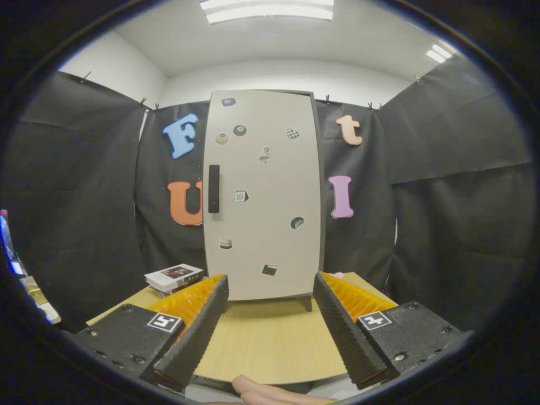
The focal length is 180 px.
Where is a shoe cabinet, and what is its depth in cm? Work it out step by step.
Position in the image: (262, 194)
Edges: (202, 196), (320, 193)
Span in the image = sqrt((320 - 202)^2 + (196 - 193)^2) = 118 px
True span: about 34.6 cm
Distance from the camera = focal length * true span / span in the image = 180 * 34.6 / 118 = 52.8 cm
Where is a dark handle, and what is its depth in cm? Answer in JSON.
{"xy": [214, 188], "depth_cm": 48.6}
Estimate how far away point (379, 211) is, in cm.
107.5
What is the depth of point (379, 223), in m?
1.08
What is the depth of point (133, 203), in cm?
95.2
